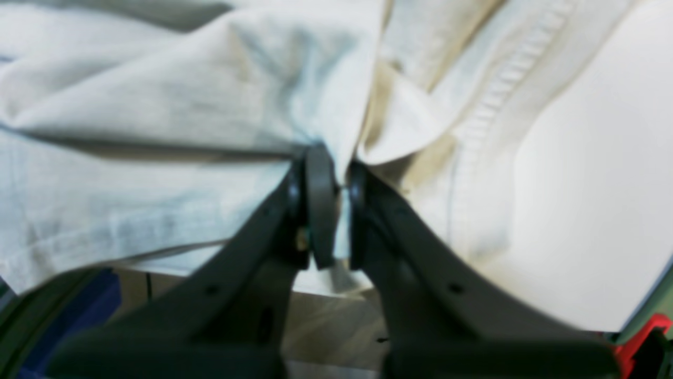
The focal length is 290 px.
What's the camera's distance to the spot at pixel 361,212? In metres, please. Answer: 0.09
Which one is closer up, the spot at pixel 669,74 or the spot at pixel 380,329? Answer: spot at pixel 669,74
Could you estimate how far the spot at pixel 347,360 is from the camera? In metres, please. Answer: 1.26
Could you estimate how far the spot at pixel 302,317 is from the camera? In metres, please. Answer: 1.15
